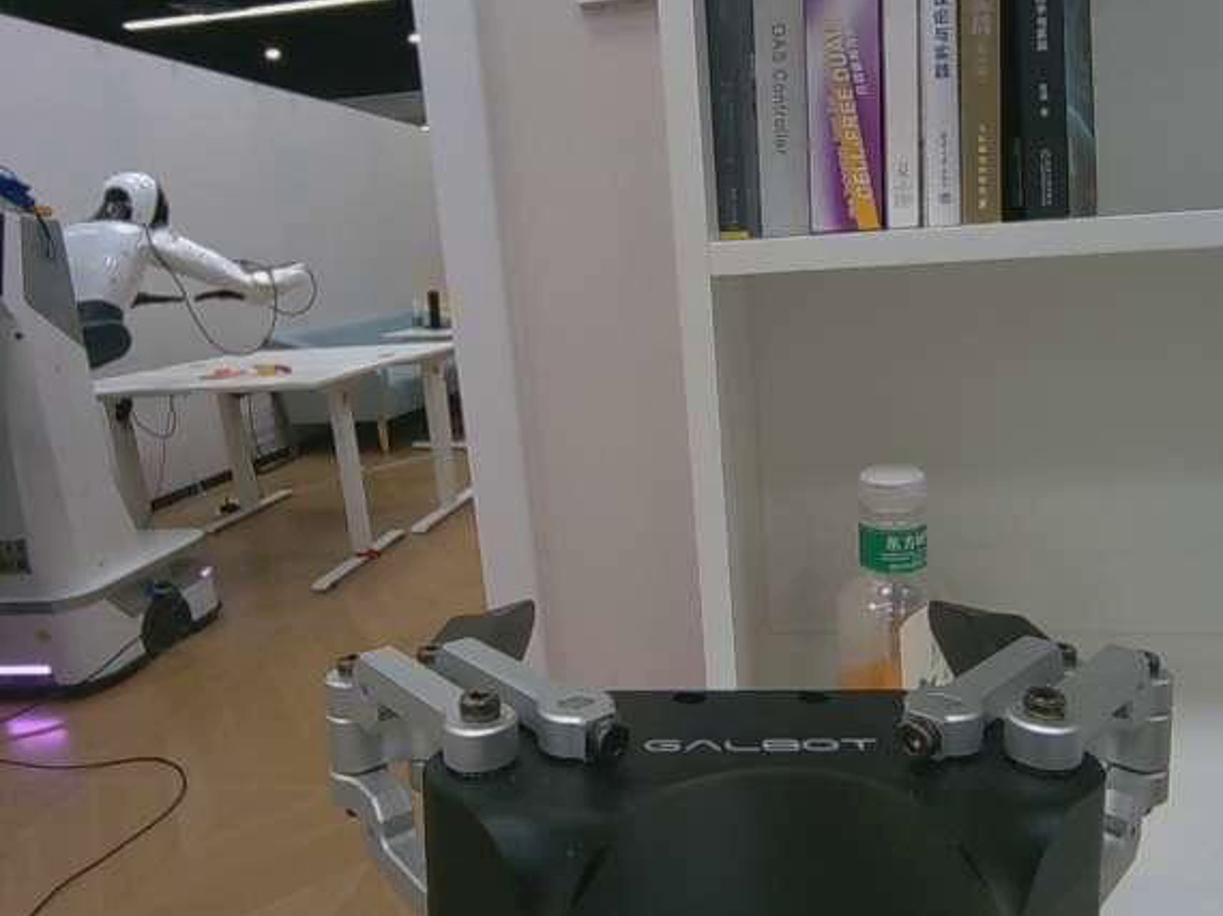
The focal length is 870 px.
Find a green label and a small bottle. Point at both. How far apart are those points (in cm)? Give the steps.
Green label: at (885, 550), depth ≈ 50.5 cm
Small bottle: at (885, 603), depth ≈ 50.8 cm
Gap in the image plane ≈ 3.2 cm
Depth gap = 50.8 − 50.5 = 0.3 cm
Straight-line distance = √(gap in the image plane² + depth gap²) = √(3.2² + 0.3²) = 3.2 cm
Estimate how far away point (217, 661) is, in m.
2.376
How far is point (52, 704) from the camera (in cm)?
221.2
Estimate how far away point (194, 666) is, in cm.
236.9
